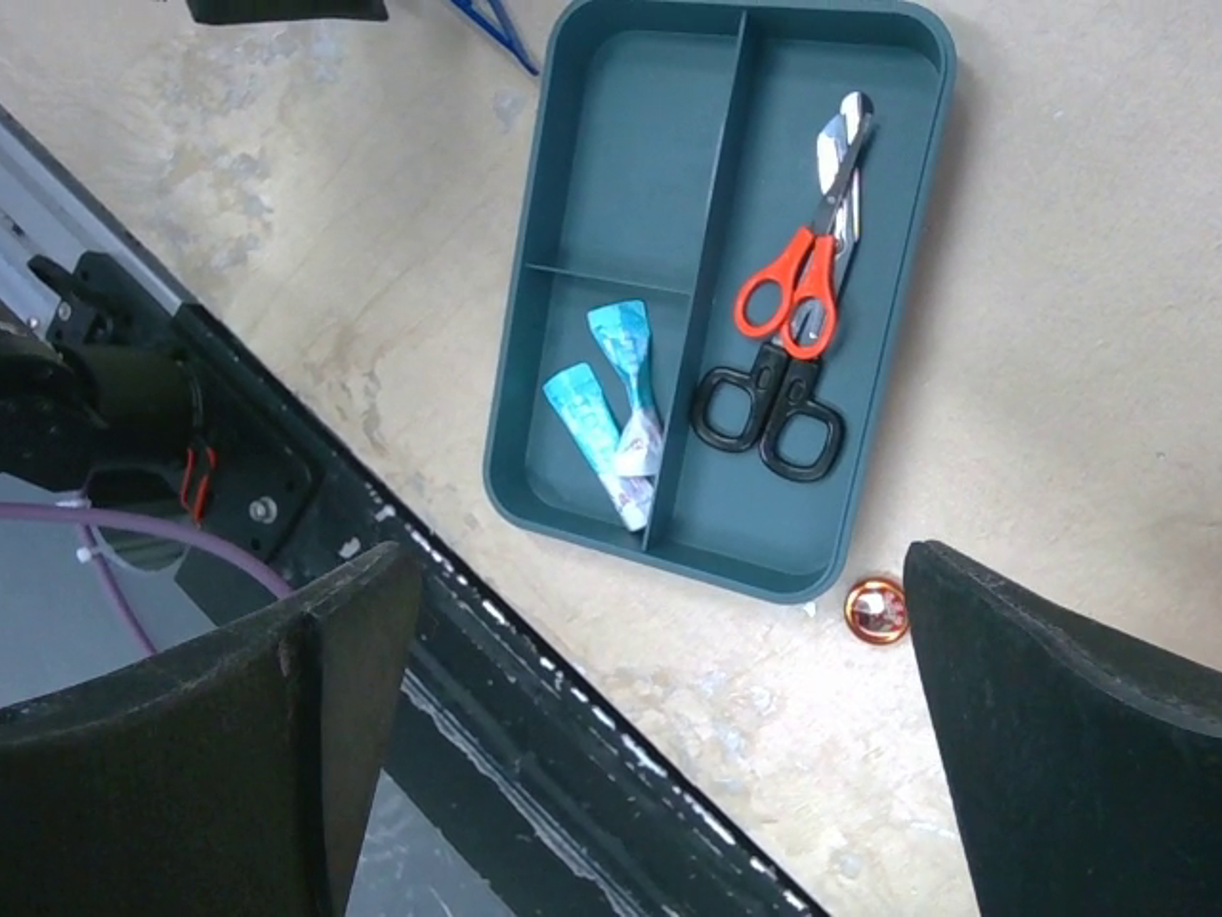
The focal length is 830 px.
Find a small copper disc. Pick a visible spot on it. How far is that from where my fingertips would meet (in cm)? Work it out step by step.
Where the fingertips would meet: pixel (659, 557), depth ≈ 15.0 cm
Small copper disc: pixel (875, 602), depth ≈ 32.4 cm
Forward = object depth - fingertip depth = 32.4 - 15.0 = 17.4 cm
Right of the fingertips ≈ 8.2 cm
Down from the fingertips ≈ 3.6 cm
Distance = √(forward² + right² + down²) = √(17.4² + 8.2² + 3.6²) = 19.6 cm
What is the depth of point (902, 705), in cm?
33.0
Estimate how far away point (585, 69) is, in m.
0.343
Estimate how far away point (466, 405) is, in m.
0.389
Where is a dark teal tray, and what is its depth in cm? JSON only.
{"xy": [695, 90], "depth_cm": 33.3}
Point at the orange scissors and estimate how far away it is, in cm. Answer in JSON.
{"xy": [802, 268], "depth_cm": 32.2}
